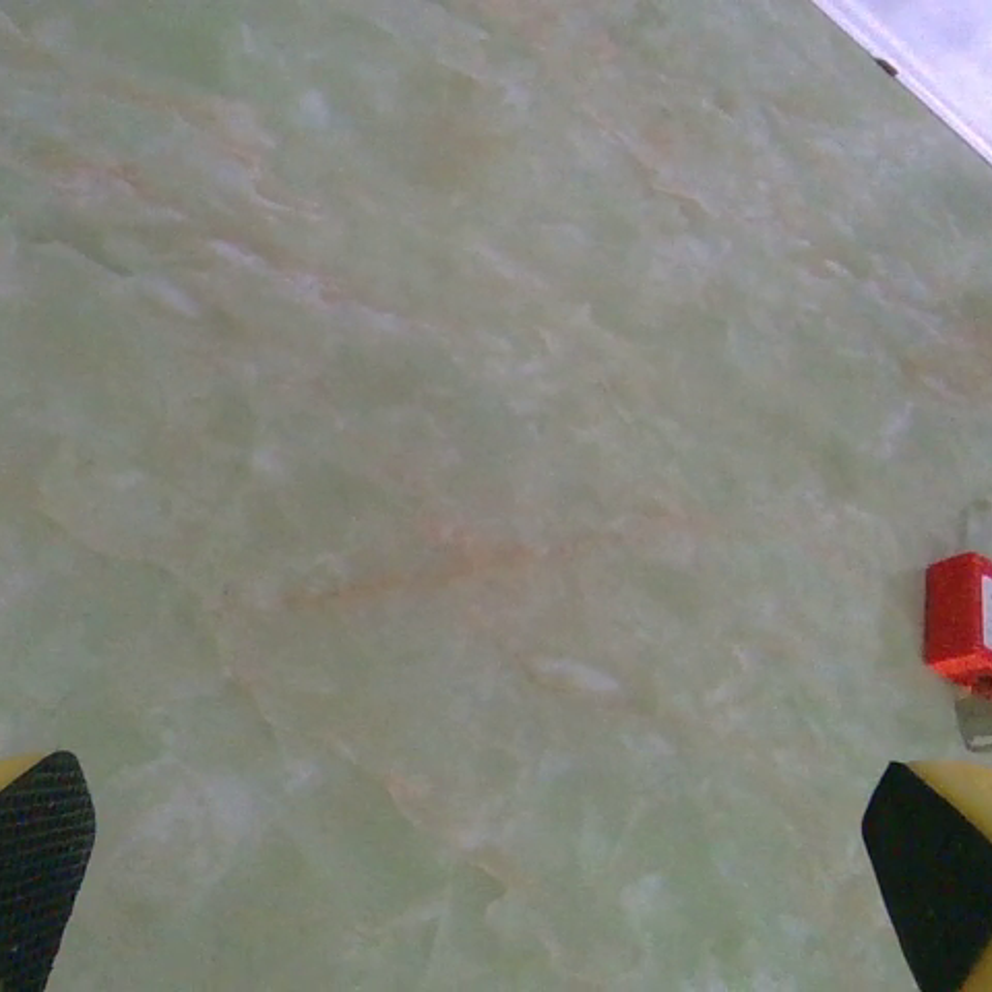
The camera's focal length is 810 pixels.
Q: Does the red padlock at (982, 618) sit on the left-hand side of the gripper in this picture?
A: No.
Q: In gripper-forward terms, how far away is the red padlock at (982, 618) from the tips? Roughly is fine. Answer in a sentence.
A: The approach-axis offset between the TCP and the red padlock at (982, 618) is 0.17 m.
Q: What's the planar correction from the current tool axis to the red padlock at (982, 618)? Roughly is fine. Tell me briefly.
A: Move 0.18 m right and 0.11 m down.
